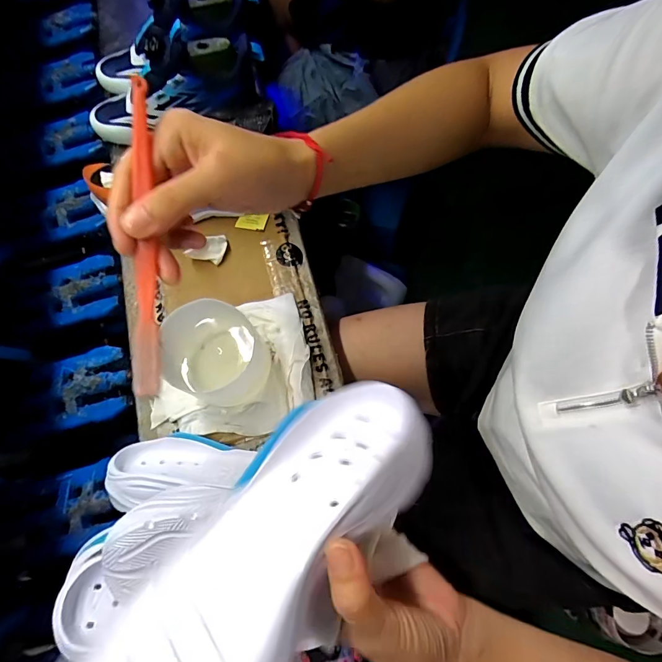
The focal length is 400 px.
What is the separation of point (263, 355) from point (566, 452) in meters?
0.30

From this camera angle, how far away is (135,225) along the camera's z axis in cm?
21.3

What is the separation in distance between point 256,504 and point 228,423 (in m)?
0.22

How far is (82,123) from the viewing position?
0.64 m

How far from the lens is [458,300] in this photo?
537 mm

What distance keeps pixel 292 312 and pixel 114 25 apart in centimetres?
64.2

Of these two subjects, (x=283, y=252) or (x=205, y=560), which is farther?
(x=283, y=252)

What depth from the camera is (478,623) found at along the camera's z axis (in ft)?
0.76

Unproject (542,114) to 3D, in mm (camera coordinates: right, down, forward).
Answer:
(151, -155, 283)

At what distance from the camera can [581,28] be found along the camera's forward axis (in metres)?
0.27

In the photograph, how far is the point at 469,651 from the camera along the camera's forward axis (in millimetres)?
219

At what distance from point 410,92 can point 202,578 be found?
34.9 centimetres

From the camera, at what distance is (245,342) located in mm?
449

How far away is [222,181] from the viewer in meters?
0.22

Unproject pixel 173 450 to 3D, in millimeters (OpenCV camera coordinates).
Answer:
(-163, 124, 411)

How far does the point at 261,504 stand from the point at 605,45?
350 mm

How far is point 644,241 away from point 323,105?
2.347 feet

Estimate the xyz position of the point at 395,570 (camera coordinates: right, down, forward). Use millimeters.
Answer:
(38, 142, 235)

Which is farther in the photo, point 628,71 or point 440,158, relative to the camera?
point 440,158

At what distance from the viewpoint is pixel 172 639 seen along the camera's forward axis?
187 millimetres

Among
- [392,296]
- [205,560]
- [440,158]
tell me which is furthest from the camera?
[392,296]

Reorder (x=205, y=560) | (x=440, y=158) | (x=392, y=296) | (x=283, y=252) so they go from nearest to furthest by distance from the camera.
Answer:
(x=205, y=560) → (x=440, y=158) → (x=283, y=252) → (x=392, y=296)

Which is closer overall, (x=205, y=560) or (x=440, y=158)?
(x=205, y=560)
